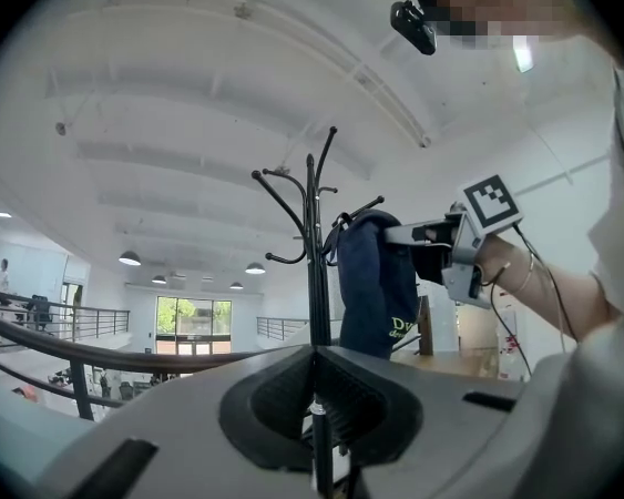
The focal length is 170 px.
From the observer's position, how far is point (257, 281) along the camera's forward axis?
655.8 centimetres

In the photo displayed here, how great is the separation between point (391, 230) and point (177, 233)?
5529 mm

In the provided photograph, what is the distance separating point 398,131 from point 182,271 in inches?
286.52

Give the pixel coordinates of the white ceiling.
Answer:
[232, 111]

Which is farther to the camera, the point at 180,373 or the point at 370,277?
the point at 180,373

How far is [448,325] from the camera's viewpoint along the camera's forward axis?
296.1 centimetres

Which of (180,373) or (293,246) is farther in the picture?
(293,246)

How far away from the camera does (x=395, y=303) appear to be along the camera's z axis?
0.774 feet

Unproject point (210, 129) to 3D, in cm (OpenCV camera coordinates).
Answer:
(-150.7, -182.4, 199.4)

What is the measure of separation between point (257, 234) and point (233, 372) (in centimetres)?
493.0

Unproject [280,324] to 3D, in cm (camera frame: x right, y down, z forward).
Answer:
(-107.8, 258.5, 538.3)

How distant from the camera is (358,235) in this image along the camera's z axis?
0.865 feet

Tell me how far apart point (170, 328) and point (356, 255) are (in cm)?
738.0

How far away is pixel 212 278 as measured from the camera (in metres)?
5.802

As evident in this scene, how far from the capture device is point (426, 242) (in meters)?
0.206

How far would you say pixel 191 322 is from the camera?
511.8cm

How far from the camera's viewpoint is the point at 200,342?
5074 mm

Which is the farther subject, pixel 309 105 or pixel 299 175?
pixel 299 175
